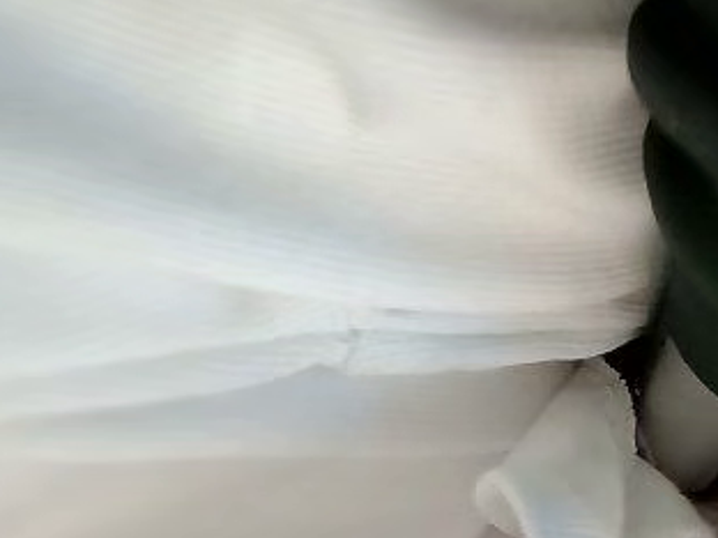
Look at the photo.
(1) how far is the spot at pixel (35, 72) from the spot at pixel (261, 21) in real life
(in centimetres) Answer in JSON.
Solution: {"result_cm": 2.2}
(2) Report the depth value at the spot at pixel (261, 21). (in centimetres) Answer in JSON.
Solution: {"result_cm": 7.2}
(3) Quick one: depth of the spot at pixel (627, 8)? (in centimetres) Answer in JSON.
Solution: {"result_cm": 6.9}
